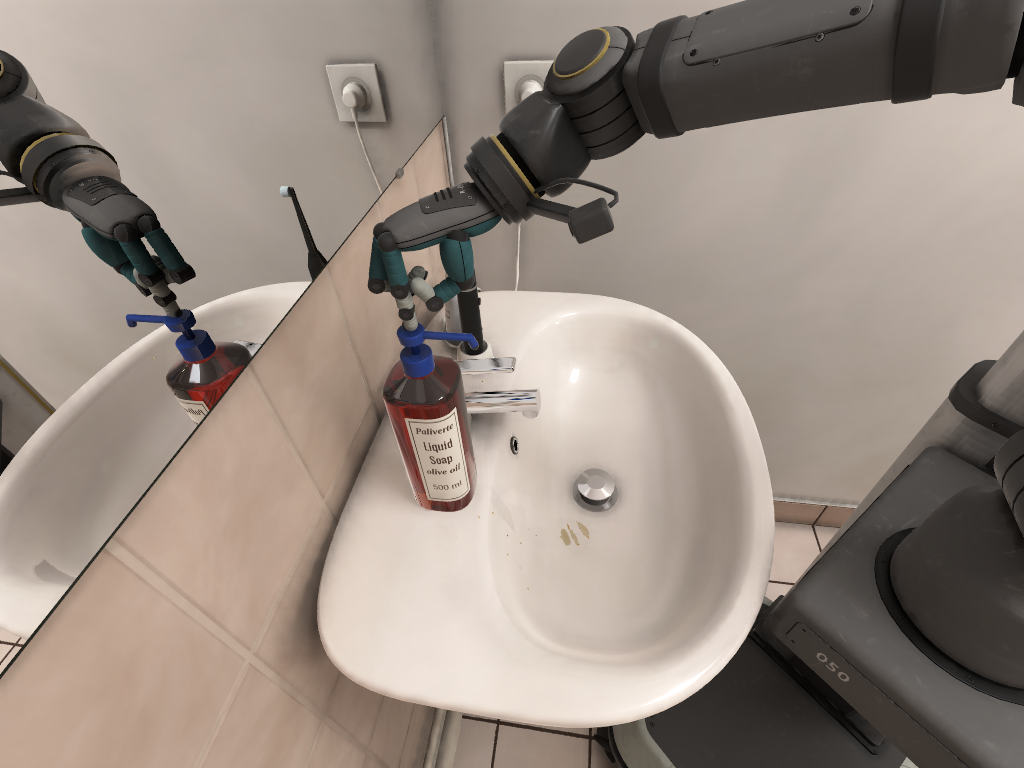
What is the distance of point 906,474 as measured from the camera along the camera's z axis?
1.728 ft

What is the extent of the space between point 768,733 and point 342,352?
38.94 inches

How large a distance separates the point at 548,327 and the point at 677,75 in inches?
20.45

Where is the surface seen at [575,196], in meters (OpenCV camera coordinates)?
(0.113, -0.335, 0.877)

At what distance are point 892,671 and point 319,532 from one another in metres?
0.524

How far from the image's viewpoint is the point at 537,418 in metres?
0.754

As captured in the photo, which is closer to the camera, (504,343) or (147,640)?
(147,640)

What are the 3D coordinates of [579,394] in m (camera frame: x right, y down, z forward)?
(0.112, 0.017, 0.812)

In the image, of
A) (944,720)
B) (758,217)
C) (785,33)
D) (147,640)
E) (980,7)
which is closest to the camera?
(980,7)

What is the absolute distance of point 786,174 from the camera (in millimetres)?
801

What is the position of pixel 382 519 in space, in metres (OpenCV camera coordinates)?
(-0.142, 0.148, 0.538)

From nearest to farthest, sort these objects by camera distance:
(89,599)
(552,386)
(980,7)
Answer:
(980,7), (89,599), (552,386)

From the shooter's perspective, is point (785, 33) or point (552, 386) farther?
point (552, 386)

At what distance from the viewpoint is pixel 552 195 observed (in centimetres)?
35.2

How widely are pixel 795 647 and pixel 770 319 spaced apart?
2.298 feet

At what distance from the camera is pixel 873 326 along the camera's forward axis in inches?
38.17

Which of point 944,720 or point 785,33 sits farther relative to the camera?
point 944,720

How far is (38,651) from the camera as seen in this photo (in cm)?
24.4

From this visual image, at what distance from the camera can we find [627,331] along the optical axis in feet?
2.626

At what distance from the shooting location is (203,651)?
1.173 feet

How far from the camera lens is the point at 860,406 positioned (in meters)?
1.114

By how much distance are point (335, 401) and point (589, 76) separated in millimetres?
386

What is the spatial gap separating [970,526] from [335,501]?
22.64 inches
